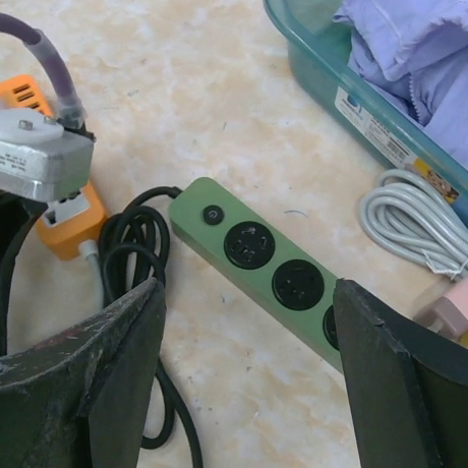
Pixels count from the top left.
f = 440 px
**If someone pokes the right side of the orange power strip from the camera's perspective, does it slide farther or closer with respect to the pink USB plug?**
farther

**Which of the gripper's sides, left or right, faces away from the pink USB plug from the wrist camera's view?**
left

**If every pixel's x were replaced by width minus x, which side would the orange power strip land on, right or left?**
right

